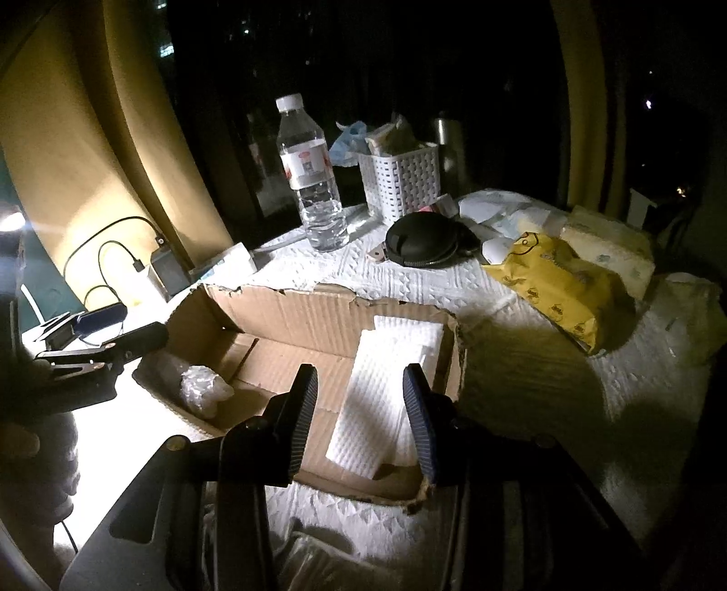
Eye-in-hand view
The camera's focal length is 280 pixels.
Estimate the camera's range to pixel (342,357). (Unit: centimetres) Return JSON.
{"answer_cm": 25.4}
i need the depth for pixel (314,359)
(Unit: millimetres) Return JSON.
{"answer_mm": 258}
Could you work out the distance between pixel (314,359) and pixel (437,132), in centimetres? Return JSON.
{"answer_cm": 39.1}
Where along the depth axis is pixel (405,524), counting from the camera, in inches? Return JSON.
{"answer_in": 5.5}
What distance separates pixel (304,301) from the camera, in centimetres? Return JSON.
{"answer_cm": 23.0}
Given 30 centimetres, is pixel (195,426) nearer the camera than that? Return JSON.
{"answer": true}
